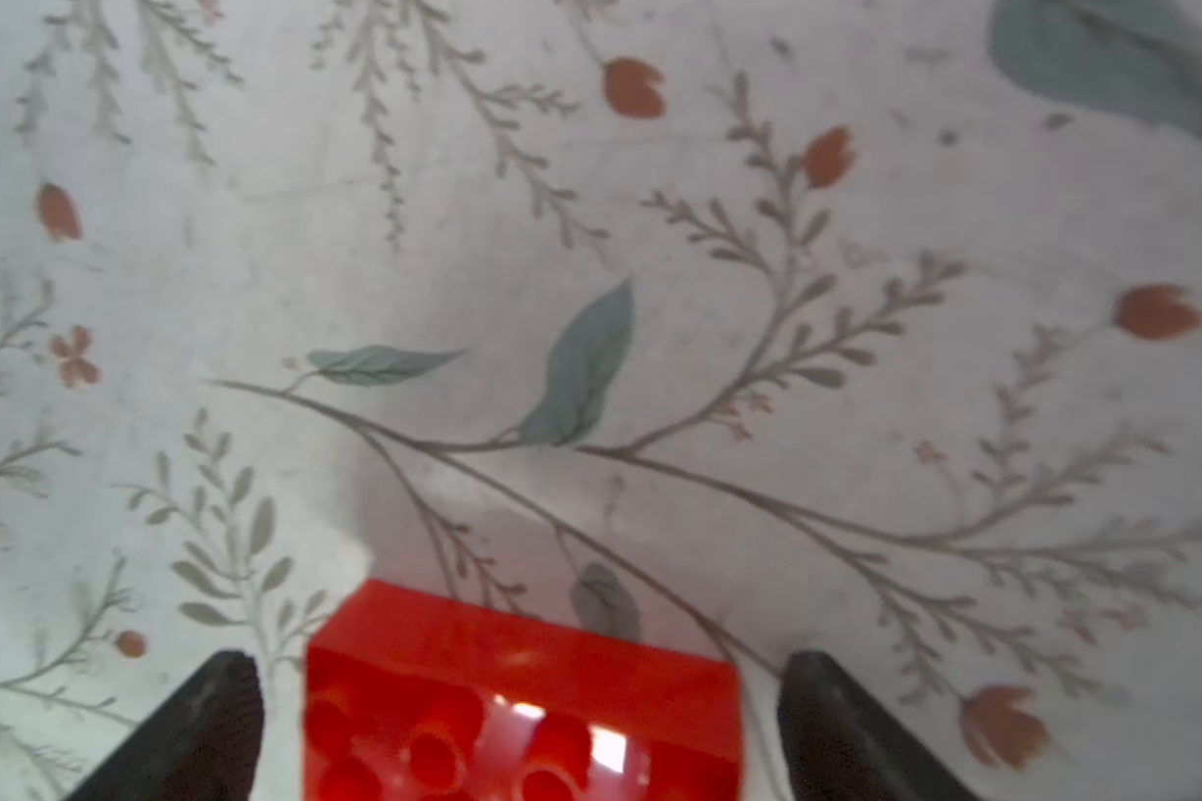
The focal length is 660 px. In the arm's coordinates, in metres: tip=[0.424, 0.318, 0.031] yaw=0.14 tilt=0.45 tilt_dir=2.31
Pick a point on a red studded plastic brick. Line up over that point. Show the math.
Red studded plastic brick: at (523, 764)
Spot straight below the gripper: (521, 694)
Error right in the picture ≈ 0.002 m
Error up in the picture ≈ -0.004 m
Picture right, in the arm's axes = (cos(yaw), sin(yaw)) = (cos(0.14), sin(0.14)) = (0.990, 0.140)
Picture up, in the arm's axes = (-sin(yaw), cos(yaw)) = (-0.140, 0.990)
Move = error right · picture right + error up · picture up = 0.002 · (0.990, 0.140) + (-0.004) · (-0.140, 0.990) = (0.003, -0.004) m
Target = tip + move = (0.424, 0.318) + (0.003, -0.004) = (0.427, 0.314) m
Length of the move = √(0.003² + (-0.004)²) = 0.005 m
Lined up before moving (within 0.02 m)? 0.005 < 0.02, so yes
